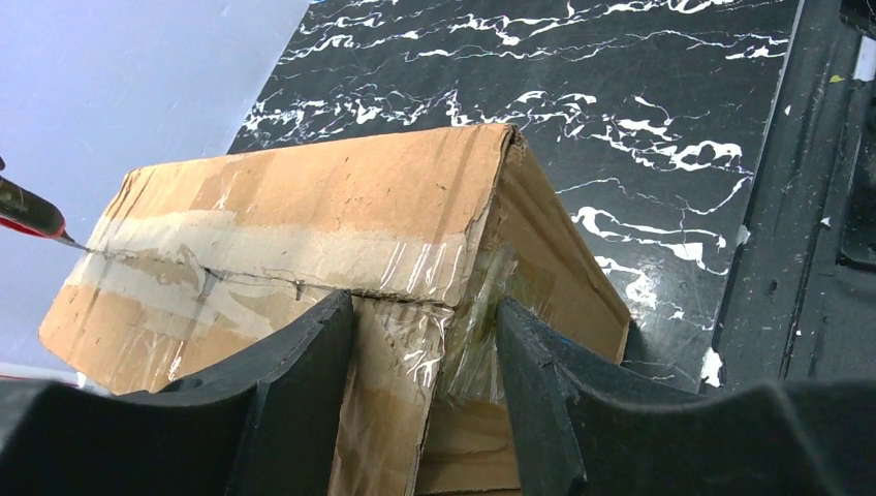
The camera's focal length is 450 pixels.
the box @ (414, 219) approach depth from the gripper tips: 0.02 m.
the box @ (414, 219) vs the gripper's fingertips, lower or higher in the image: Higher.
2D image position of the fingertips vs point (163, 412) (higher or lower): Higher.
